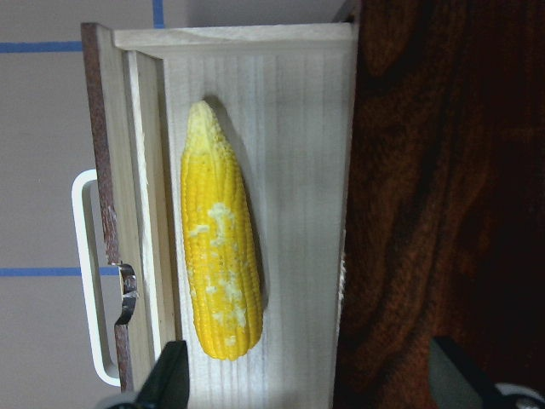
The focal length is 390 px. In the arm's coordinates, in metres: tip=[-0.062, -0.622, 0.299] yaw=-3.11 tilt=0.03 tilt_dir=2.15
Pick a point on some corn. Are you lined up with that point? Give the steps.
Corn: at (221, 256)
Spot straight below the gripper: (289, 255)
Offset right in the image ~ -0.046 m
Offset up in the image ~ 0.013 m
Image right, in the arm's axes = (cos(yaw), sin(yaw)) = (cos(-3.11), sin(-3.11)) = (-1.000, -0.032)
Image up, in the arm's axes = (-sin(yaw), cos(yaw)) = (0.032, -1.000)
Move = offset right * image right + offset up * image up = -0.046 * (-1.000, -0.032) + 0.013 * (0.032, -1.000) = (0.046, -0.012) m
Goal = tip + move = (-0.062, -0.622) + (0.046, -0.012) = (-0.016, -0.634) m
Length of the move = sqrt(0.046**2 + (-0.012)**2) = 0.048 m
Lined up (within 0.02 m)? 0.048 >= 0.02, so no
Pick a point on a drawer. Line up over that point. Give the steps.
Drawer: at (297, 170)
Spot straight below the gripper: (289, 255)
Offset right in the image ~ 0.006 m
Offset up in the image ~ 0.065 m
Image right, in the arm's axes = (cos(yaw), sin(yaw)) = (cos(-3.11), sin(-3.11)) = (-1.000, -0.032)
Image up, in the arm's axes = (-sin(yaw), cos(yaw)) = (0.032, -1.000)
Move = offset right * image right + offset up * image up = 0.006 * (-1.000, -0.032) + 0.065 * (0.032, -1.000) = (-0.004, -0.065) m
Goal = tip + move = (-0.062, -0.622) + (-0.004, -0.065) = (-0.066, -0.687) m
Length of the move = sqrt((-0.004)**2 + (-0.065)**2) = 0.065 m
Lined up to begin with (within 0.02 m)? 0.065 >= 0.02, so no
